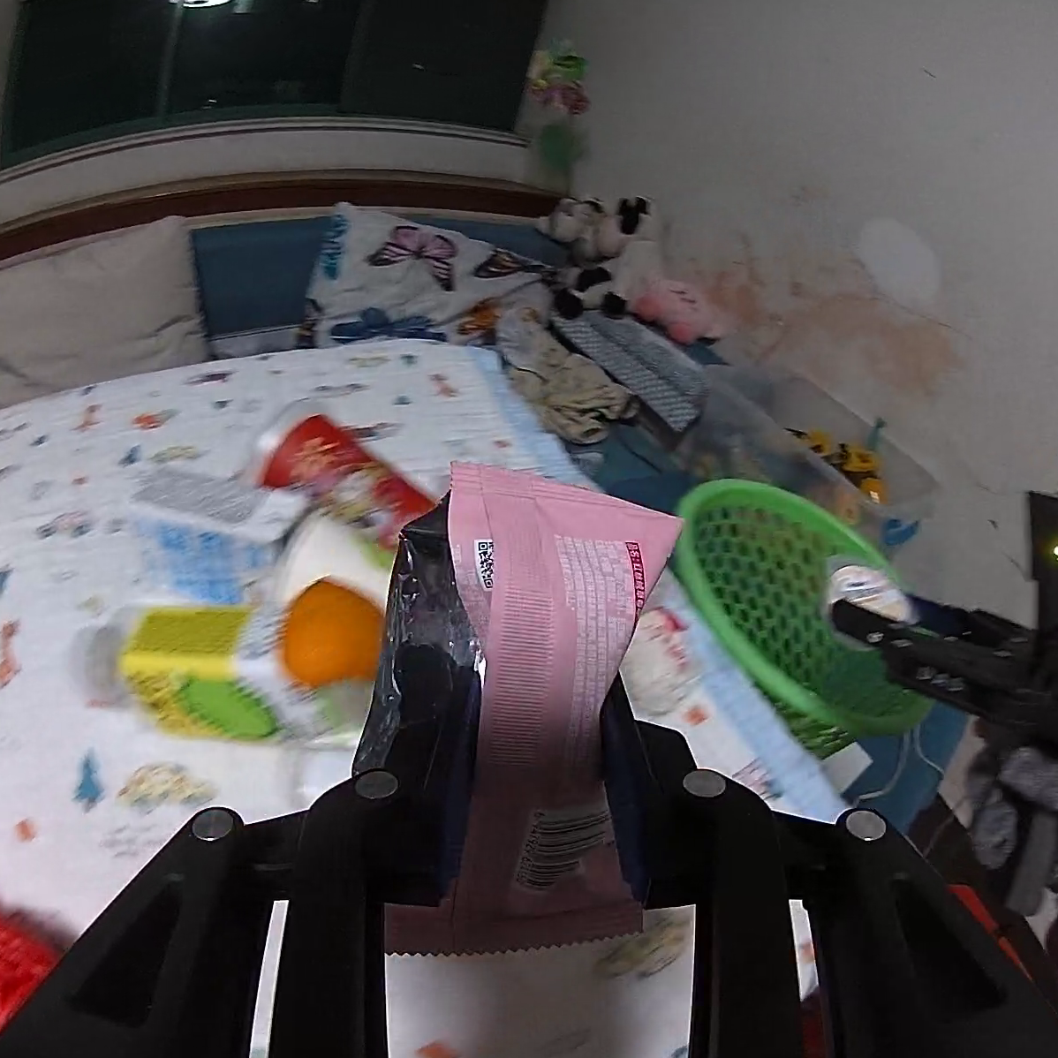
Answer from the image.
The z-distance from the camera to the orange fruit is 7.4 inches.
